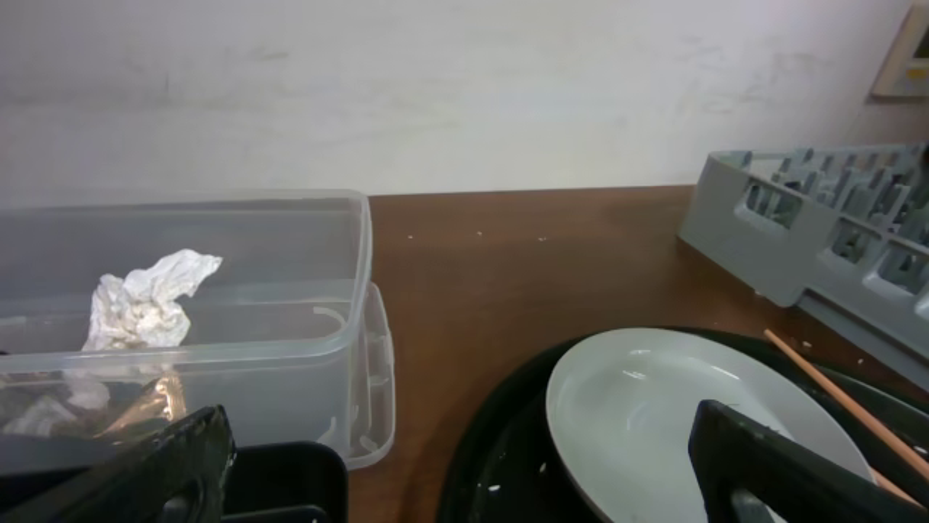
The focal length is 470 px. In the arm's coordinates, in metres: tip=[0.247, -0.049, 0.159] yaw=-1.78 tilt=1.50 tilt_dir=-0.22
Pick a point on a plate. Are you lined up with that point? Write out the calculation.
Plate: pixel (653, 407)
Going straight down, the gripper lands: below the image
Error right in the image ≈ 0.143 m
Error up in the image ≈ 0.166 m
Image right, in the arm's axes = (cos(yaw), sin(yaw)) = (cos(-1.78), sin(-1.78)) = (-0.208, -0.978)
Image up, in the arm's axes = (-sin(yaw), cos(yaw)) = (0.978, -0.208)
Move = error right * image right + error up * image up = 0.143 * (-0.208, -0.978) + 0.166 * (0.978, -0.208) = (0.133, -0.174) m
Goal = tip + move = (0.247, -0.049) + (0.133, -0.174) = (0.380, -0.223) m
Length of the move = sqrt(0.133^2 + (-0.174)^2) = 0.219 m
Lined up (within 0.02 m)? 0.219 >= 0.02, so no
